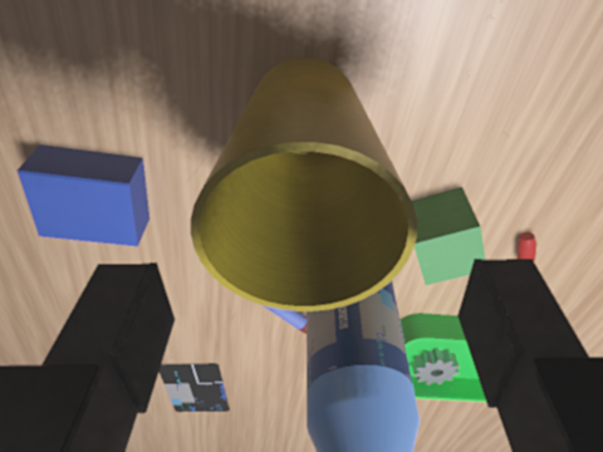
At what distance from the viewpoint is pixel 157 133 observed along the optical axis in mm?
235

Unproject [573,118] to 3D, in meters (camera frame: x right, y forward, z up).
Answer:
(0.145, 0.225, 0.057)

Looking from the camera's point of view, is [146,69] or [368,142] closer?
[368,142]

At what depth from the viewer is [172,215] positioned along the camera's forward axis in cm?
27.2

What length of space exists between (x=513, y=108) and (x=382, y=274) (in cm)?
12.7

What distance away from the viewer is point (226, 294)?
0.32 m

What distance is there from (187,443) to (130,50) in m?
0.43

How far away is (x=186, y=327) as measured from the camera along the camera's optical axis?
1.137ft

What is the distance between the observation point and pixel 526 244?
0.27 metres

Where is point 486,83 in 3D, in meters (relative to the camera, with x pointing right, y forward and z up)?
(0.093, 0.214, 0.071)

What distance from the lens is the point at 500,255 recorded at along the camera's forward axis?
29.2 centimetres

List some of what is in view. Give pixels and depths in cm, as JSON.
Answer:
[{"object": "card", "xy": [195, 387], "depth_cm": 40.5}, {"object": "gear", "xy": [435, 365], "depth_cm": 35.4}, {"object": "block", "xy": [446, 236], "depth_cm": 23.2}, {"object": "plug", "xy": [526, 246], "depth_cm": 27.3}, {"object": "cup", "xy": [304, 200], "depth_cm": 21.3}, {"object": "bottle", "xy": [359, 378], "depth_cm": 19.8}]

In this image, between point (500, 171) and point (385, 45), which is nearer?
point (385, 45)

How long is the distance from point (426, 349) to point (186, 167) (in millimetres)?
245

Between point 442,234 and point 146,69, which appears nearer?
point 146,69

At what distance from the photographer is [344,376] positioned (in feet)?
0.66

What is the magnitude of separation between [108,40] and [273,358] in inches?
10.65

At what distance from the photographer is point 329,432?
0.19 m
